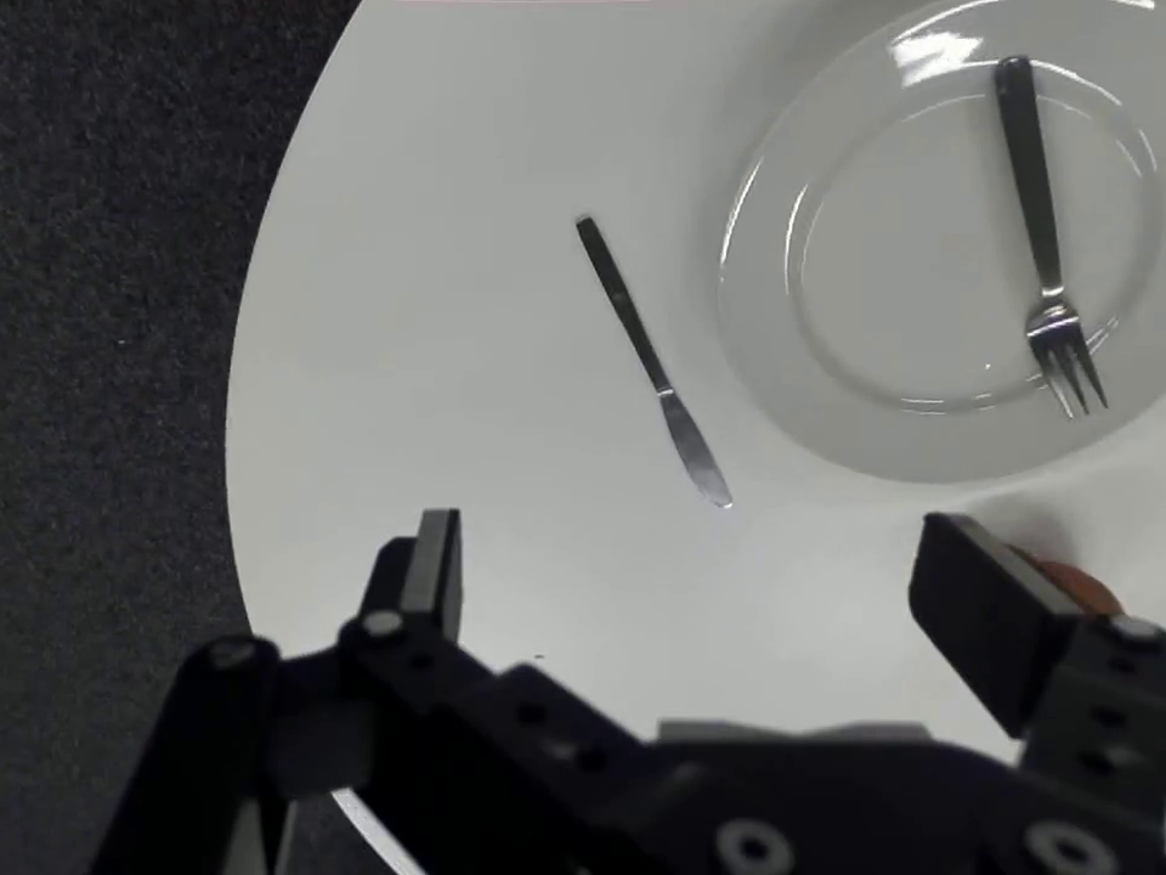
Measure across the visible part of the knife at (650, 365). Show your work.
True size ≈ 19.9 cm
Opposite edges: (578, 220), (721, 507)
Apparent size = √((721 - 578)² + (507 - 220)²) = 321 px
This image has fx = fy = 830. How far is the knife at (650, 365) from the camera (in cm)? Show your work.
Depth = focal length · true size / apparent size = 830 · 19.9 / 321 = 51.5 cm
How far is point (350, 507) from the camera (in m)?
0.565
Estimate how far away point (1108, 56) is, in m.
0.382
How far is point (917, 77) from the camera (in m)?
0.396
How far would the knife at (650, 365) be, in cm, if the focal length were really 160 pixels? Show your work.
Depth = focal length · true size / apparent size = 160 · 19.9 / 321 = 9.9 cm
